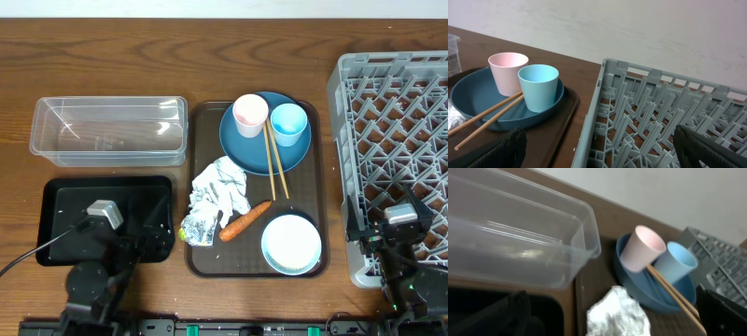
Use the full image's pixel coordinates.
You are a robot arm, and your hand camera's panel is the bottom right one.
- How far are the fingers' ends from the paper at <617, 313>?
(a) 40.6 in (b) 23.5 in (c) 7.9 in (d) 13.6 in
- c
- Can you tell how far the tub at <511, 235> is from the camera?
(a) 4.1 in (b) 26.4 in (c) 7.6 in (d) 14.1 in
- c
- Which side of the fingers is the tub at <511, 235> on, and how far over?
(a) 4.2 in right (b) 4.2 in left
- b
